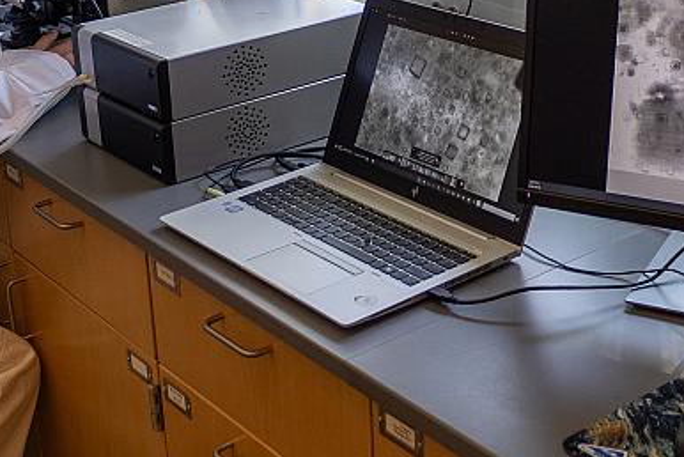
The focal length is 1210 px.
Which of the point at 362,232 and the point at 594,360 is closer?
the point at 594,360

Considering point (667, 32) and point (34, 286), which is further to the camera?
point (34, 286)

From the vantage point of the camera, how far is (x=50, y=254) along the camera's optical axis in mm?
2036

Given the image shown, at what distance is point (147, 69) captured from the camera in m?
1.81

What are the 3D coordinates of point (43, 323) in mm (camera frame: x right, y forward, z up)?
(-523, 2144, -164)

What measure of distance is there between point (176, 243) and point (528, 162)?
49 cm

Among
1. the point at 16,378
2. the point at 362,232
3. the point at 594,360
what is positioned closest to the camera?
the point at 594,360

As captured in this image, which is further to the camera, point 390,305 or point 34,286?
point 34,286

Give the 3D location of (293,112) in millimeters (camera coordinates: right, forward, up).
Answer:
(-78, 1936, 186)

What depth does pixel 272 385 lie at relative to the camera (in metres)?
1.55

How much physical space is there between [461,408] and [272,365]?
346mm

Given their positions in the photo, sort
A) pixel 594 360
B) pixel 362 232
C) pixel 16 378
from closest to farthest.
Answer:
pixel 594 360 < pixel 362 232 < pixel 16 378

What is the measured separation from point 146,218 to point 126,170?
0.64ft

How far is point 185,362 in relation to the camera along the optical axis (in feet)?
5.75

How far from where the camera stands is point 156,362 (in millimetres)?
1834

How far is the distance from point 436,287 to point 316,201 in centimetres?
31

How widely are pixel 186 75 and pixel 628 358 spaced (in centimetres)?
80

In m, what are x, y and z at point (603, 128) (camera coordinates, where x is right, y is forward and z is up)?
(0.31, 1.44, 0.12)

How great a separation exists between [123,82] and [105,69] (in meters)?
0.06

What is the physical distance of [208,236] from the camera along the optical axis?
5.35 feet

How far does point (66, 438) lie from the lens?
2.19m

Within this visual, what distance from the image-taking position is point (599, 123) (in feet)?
4.74

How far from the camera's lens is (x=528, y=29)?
4.78 ft
